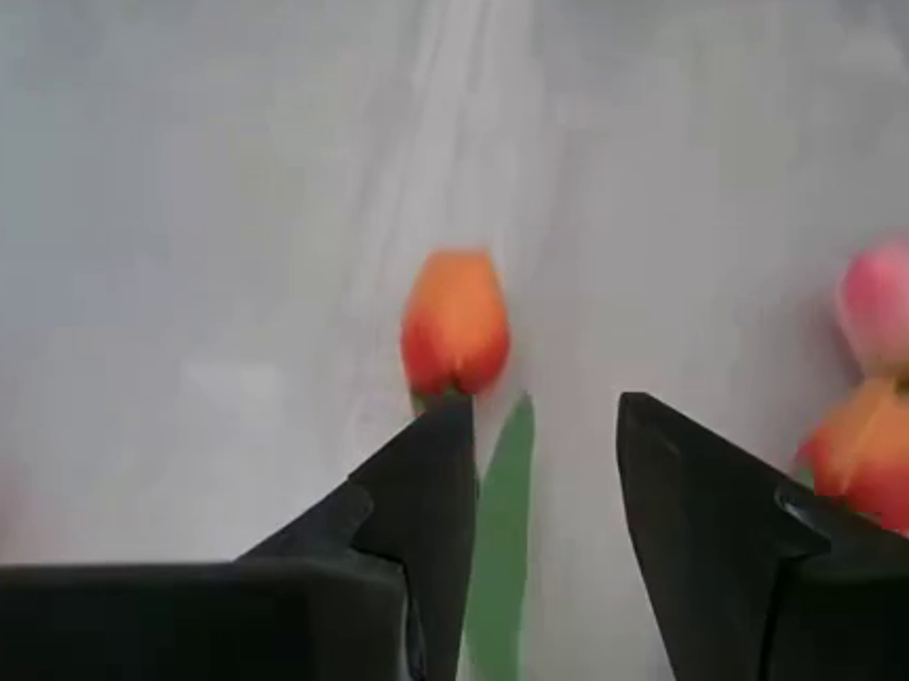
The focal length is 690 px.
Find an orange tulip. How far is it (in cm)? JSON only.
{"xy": [456, 323], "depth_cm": 20.0}
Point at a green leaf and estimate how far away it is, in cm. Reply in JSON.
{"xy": [505, 523], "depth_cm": 19.6}
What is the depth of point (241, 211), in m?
0.259
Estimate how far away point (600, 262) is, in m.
0.246
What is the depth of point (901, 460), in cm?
17.6
